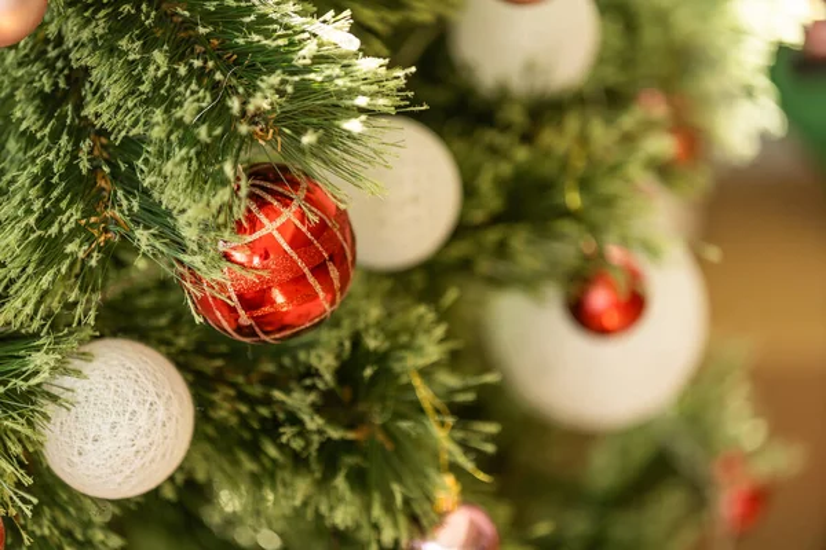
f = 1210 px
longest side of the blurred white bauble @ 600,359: 11.3 centimetres
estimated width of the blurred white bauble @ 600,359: 8.1 centimetres
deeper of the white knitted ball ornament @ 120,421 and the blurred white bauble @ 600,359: the blurred white bauble
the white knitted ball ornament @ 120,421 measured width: 5.7 centimetres
